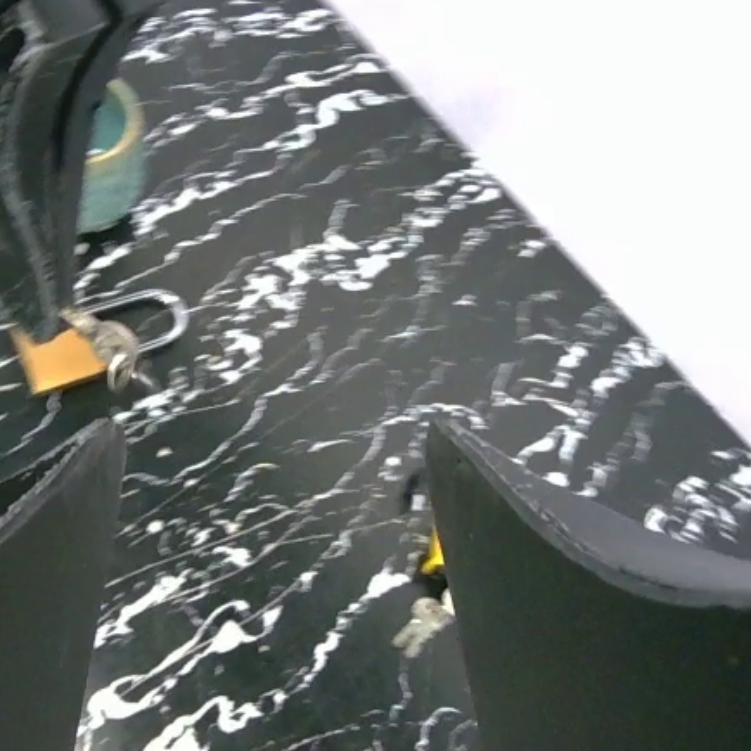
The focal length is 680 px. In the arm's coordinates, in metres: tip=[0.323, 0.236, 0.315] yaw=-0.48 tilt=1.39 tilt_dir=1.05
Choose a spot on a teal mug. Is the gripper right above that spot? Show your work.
Teal mug: at (113, 163)
Where the gripper would land: (157, 616)
Offset right in the picture: about -0.060 m
Offset up in the picture: about 0.266 m
Picture right, in the arm's axes = (cos(yaw), sin(yaw)) = (cos(-0.48), sin(-0.48)) = (0.887, -0.462)
Picture up, in the arm's axes = (-sin(yaw), cos(yaw)) = (0.462, 0.887)
Move = offset right * picture right + offset up * picture up = -0.060 * (0.887, -0.462) + 0.266 * (0.462, 0.887) = (0.070, 0.264) m
Target = tip + move = (0.323, 0.236) + (0.070, 0.264) = (0.393, 0.500) m
Length of the move = sqrt(0.070^2 + 0.264^2) = 0.273 m
Lined up (within 0.02 m)? 0.273 >= 0.02, so no
